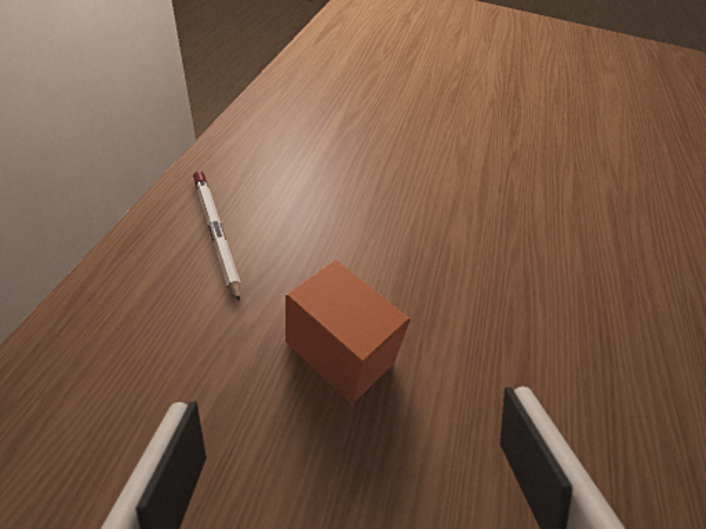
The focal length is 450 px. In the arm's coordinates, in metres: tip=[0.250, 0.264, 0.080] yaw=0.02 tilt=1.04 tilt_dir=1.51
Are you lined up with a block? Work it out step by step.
Block: at (344, 329)
Spot straight below the gripper: (330, 500)
Gap right in the picture ≈ 0.004 m
Gap up in the picture ≈ 0.063 m
Picture right, in the arm's axes = (cos(yaw), sin(yaw)) = (cos(0.02), sin(0.02)) = (1.000, 0.020)
Picture up, in the arm's axes = (-sin(yaw), cos(yaw)) = (-0.020, 1.000)
Move = gap right × picture right + gap up × picture up = 0.004 × (1.000, 0.020) + 0.063 × (-0.020, 1.000) = (0.003, 0.063) m
New position = tip + move = (0.250, 0.264) + (0.003, 0.063) = (0.253, 0.327) m
Length of the move = √(0.003² + 0.063²) = 0.063 m
Lined up (within 0.02 m)? 0.063 ≥ 0.02, so no
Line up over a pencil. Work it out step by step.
Pencil: at (218, 234)
Spot straight below the gripper: (330, 500)
Gap right in the picture ≈ -0.073 m
Gap up in the picture ≈ 0.159 m
Picture right, in the arm's axes = (cos(yaw), sin(yaw)) = (cos(0.02), sin(0.02)) = (1.000, 0.020)
Picture up, in the arm's axes = (-sin(yaw), cos(yaw)) = (-0.020, 1.000)
Move = gap right × picture right + gap up × picture up = -0.073 × (1.000, 0.020) + 0.159 × (-0.020, 1.000) = (-0.076, 0.158) m
New position = tip + move = (0.250, 0.264) + (-0.076, 0.158) = (0.174, 0.422) m
Length of the move = √((-0.076)² + 0.158²) = 0.175 m
Lined up already (within 0.02 m)? 0.175 ≥ 0.02, so no
